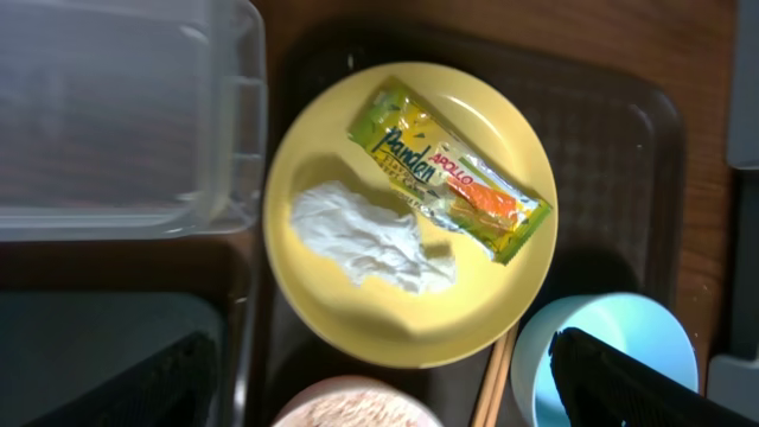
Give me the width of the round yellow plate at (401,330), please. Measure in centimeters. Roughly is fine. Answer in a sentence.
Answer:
The round yellow plate at (401,330) is roughly 18 centimeters across.
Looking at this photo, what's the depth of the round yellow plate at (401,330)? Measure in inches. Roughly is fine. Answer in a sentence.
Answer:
Relative to the camera, the round yellow plate at (401,330) sits at a depth of 10 inches.
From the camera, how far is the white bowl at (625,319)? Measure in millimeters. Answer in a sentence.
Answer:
The z-distance from the camera to the white bowl at (625,319) is 268 millimeters.
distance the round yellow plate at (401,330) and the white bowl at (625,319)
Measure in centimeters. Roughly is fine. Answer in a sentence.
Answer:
The vector from the round yellow plate at (401,330) to the white bowl at (625,319) has a length of 16 centimeters.
